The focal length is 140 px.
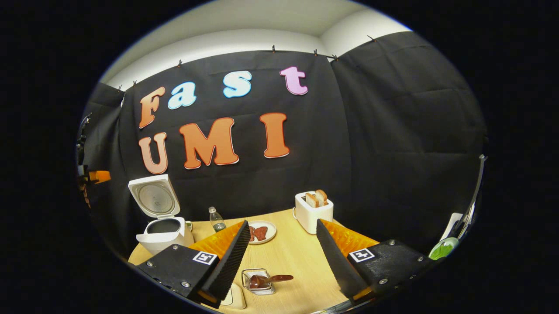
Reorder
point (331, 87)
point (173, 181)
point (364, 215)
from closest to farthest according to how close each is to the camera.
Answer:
point (173, 181)
point (364, 215)
point (331, 87)

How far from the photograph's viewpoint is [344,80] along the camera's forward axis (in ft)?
2.711

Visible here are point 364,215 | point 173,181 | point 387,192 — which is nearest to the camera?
point 387,192

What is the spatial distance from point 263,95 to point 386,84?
2.548 feet

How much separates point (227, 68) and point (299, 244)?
1204mm

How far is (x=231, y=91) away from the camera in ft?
2.416

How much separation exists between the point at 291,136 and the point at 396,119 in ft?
2.165

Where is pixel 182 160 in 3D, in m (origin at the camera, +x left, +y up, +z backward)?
(0.610, -0.002, -0.711)

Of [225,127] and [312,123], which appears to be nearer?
[225,127]

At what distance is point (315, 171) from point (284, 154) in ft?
0.840

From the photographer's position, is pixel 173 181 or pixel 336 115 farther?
pixel 336 115

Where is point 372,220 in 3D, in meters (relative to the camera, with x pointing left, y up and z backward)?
(-0.620, -0.468, -0.710)

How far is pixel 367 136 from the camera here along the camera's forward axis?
2.511 feet

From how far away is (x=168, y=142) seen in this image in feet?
2.213

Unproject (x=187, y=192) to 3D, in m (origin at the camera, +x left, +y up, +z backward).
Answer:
(0.607, -0.240, -0.736)

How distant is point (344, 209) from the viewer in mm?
997

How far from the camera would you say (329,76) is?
2.847ft

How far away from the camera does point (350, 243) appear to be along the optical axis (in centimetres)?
8.2

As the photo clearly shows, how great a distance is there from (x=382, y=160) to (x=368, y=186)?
0.219 m

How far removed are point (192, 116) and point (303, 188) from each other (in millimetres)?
893

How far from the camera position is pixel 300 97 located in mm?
840

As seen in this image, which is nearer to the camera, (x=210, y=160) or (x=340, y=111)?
(x=210, y=160)

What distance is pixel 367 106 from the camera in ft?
2.341
